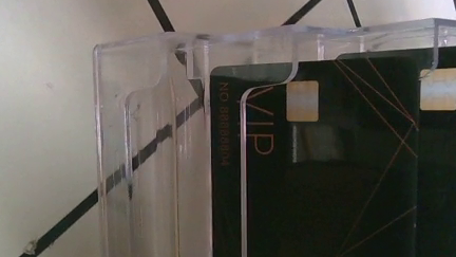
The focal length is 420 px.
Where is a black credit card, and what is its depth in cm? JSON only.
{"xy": [331, 161], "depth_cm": 9.9}
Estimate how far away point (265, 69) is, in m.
0.11
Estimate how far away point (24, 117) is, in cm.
11.9
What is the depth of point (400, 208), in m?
0.09
